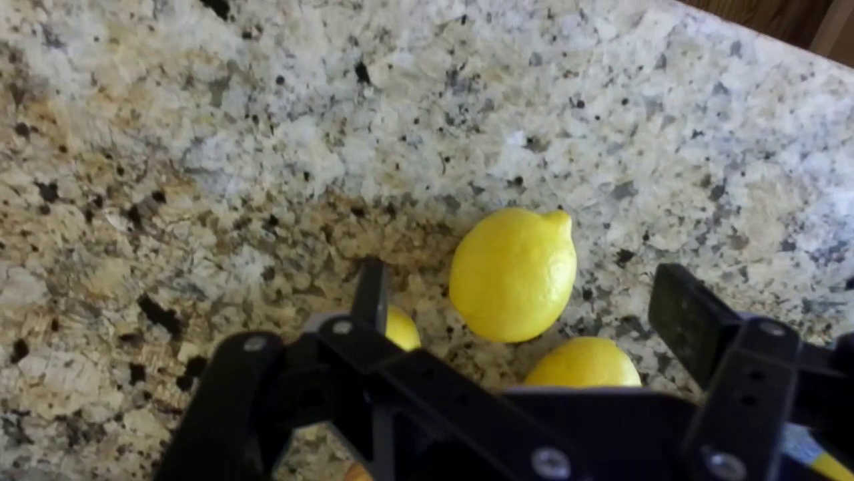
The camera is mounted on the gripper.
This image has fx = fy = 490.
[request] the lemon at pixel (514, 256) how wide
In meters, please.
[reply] 0.057
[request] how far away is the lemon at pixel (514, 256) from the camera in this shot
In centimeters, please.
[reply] 22.1
